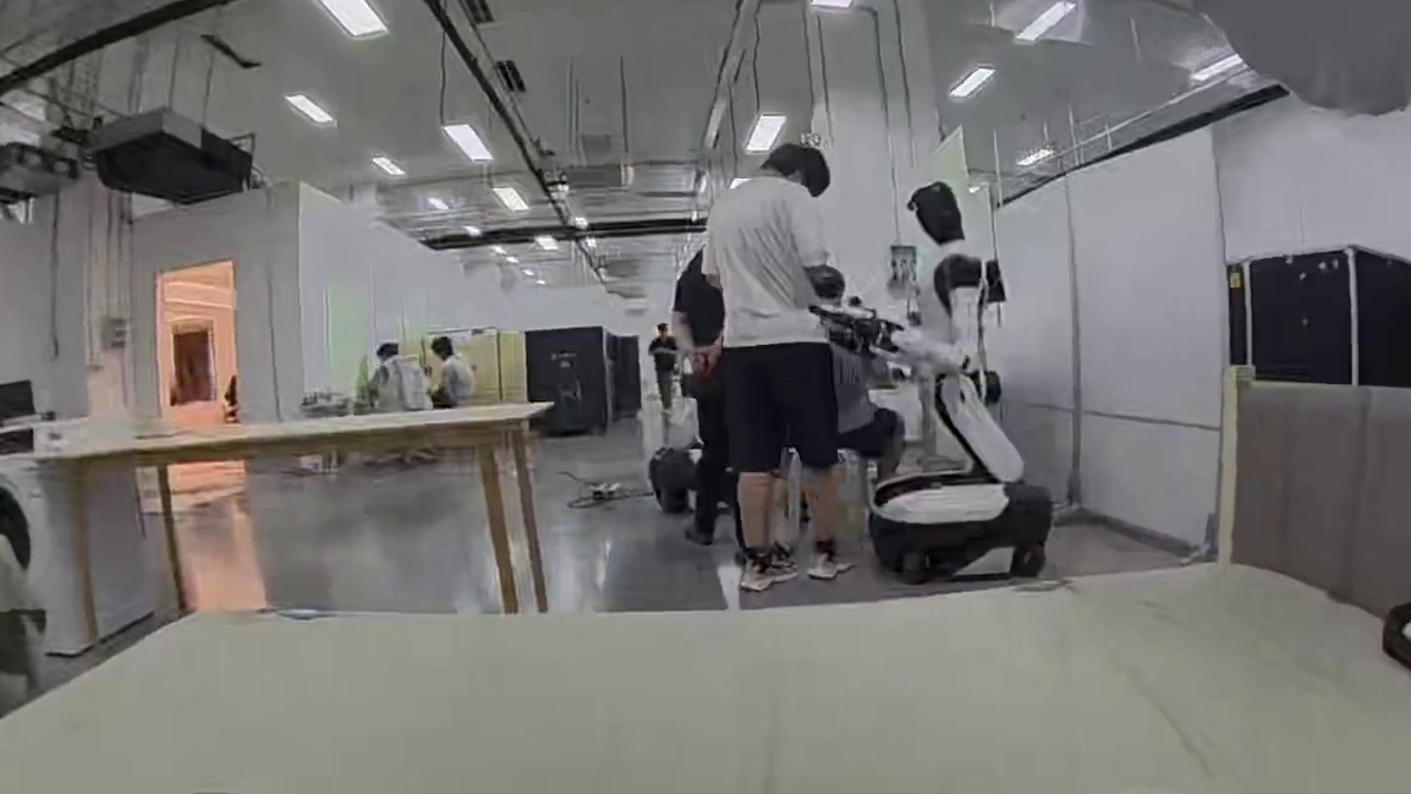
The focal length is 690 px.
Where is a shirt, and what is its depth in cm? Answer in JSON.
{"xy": [767, 230], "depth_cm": 240.0}
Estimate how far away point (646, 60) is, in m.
7.341
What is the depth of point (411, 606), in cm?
274.8
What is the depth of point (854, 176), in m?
5.668
